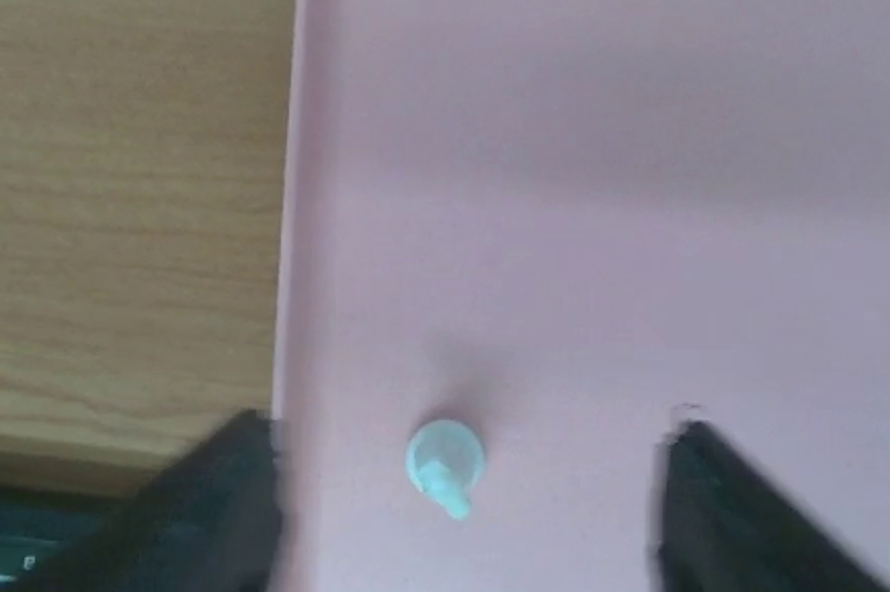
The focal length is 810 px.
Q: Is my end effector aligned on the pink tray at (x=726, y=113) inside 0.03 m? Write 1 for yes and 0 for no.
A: 0
